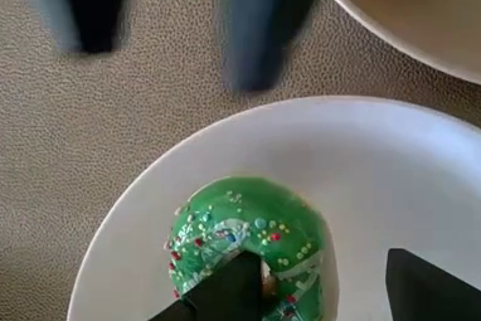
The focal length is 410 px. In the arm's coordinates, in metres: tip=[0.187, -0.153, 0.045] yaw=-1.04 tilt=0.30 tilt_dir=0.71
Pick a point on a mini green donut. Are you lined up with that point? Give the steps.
Mini green donut: at (280, 238)
Where the gripper would land: (332, 270)
Gap right in the image ≈ -0.013 m
Gap up in the image ≈ 0.011 m
Image right, in the arm's axes = (cos(yaw), sin(yaw)) = (cos(-1.04), sin(-1.04)) = (0.506, -0.862)
Image up, in the arm's axes = (-sin(yaw), cos(yaw)) = (0.862, 0.506)
Move = gap right × image right + gap up × image up = -0.013 × (0.506, -0.862) + 0.011 × (0.862, 0.506) = (0.003, 0.017) m
Goal = tip + move = (0.187, -0.153) + (0.003, 0.017) = (0.190, -0.136) m
Distance to move = √(0.003² + 0.017²) = 0.017 m
Lined up (within 0.02 m)? 0.017 < 0.02, so yes
